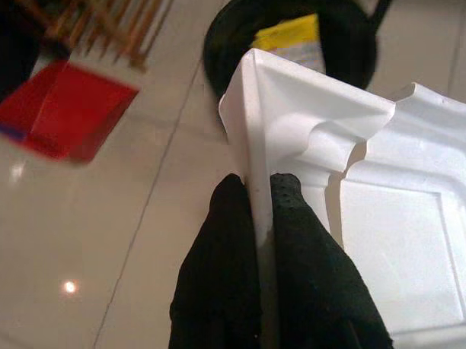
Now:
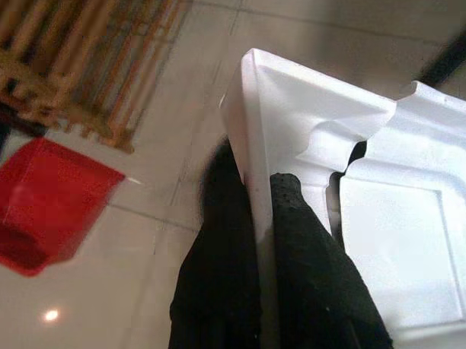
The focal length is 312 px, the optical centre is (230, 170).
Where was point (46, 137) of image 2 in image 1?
[69, 62]
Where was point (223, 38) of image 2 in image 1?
out of view
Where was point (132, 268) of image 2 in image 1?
[146, 172]
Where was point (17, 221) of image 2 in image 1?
[42, 135]
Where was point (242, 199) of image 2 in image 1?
on the gripper
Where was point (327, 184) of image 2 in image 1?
moved
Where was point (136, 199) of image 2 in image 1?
[149, 112]
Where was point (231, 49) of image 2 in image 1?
out of view
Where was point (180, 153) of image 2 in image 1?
[190, 70]
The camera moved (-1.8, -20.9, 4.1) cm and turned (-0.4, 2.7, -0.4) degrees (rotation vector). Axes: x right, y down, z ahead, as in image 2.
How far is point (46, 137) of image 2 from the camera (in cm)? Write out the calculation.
In image 1: (69, 62)
Lens distortion: small
Without the rotation = (69, 62) rotated by (0.4, -2.7, 0.4) degrees = (50, 55)
Shift in y = 55 - 137 = -82 px
Pixels from centre = 55 - 170 = -115 px
Depth = (focal length * move down - pixels from centre * move ahead) / shift = (312 * (-20.9) - (-115) * 4.1) / (-82) = (-6520.8 - (-471.5)) / (-82) = -6049.3 / (-82) = 73.8 cm
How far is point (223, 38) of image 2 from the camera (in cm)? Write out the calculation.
In image 1: out of view, so can't triangulate
Depth: about 75.4 cm
